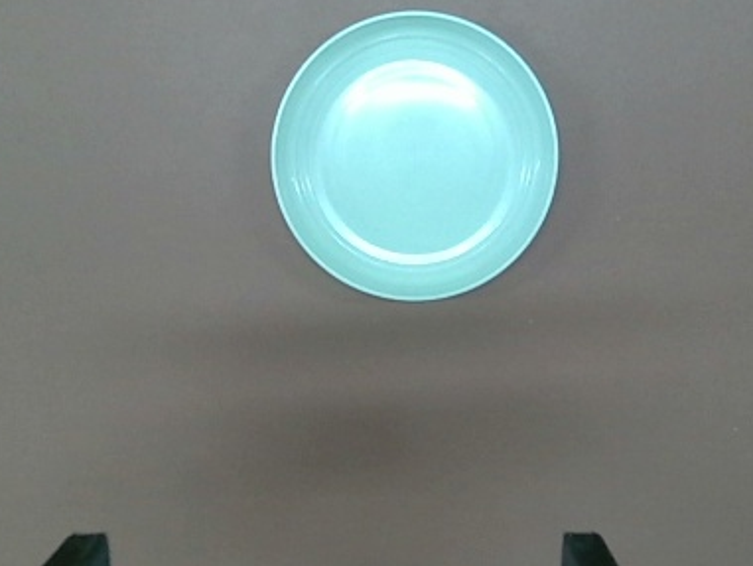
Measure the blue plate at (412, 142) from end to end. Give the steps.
True size: about 19.7 cm
Edge pixels: (414, 12), (414, 300)
Apparent size = 300 - 12 = 288 px
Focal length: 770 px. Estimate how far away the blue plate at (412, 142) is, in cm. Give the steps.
Distance from the camera = focal length * true size / apparent size = 770 * 19.7 / 288 = 52.7 cm
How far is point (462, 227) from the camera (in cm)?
54.8
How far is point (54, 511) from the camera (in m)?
0.593
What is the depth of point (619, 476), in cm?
58.0
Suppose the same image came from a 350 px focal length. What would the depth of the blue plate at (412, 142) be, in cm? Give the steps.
Distance from the camera = focal length * true size / apparent size = 350 * 19.7 / 288 = 23.9 cm
